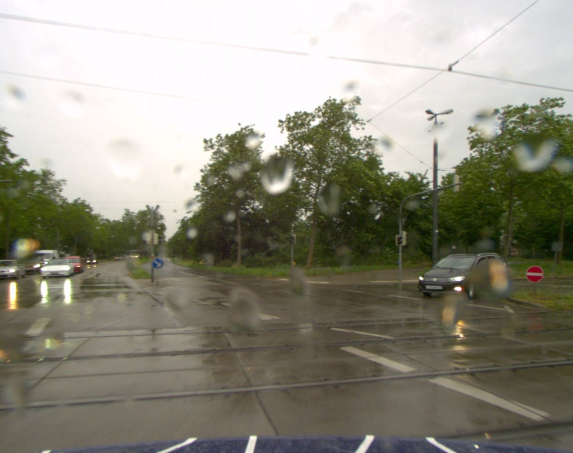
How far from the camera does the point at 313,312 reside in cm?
1009

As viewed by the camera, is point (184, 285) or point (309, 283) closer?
point (184, 285)

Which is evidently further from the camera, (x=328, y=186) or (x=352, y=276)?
(x=328, y=186)

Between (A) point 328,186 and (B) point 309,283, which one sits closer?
(B) point 309,283

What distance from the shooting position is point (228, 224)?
44997mm

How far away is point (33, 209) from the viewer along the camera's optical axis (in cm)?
4032

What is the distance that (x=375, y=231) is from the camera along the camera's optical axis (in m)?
37.9

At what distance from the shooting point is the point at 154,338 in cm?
662

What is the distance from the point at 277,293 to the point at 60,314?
897cm

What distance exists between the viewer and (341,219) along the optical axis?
35.7 m

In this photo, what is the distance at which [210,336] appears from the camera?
6967 mm

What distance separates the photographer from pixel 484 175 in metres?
28.4

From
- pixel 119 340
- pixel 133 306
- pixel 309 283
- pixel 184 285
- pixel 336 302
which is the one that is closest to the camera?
pixel 119 340

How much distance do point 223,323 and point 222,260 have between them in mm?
38314

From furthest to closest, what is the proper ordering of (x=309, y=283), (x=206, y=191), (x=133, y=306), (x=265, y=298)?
(x=206, y=191) > (x=309, y=283) > (x=265, y=298) > (x=133, y=306)

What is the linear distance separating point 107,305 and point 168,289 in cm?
519

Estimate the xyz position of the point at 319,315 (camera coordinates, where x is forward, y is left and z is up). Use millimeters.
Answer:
(9747, -902, -2529)

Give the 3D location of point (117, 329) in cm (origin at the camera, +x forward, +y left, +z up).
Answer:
(727, 384, -231)

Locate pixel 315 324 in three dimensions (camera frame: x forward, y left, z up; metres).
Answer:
(8.42, -0.68, -2.44)

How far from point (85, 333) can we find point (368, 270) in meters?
24.3

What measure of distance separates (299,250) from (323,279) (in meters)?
16.0

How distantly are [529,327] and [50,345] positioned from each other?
15.0 metres

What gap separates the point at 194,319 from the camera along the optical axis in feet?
27.8
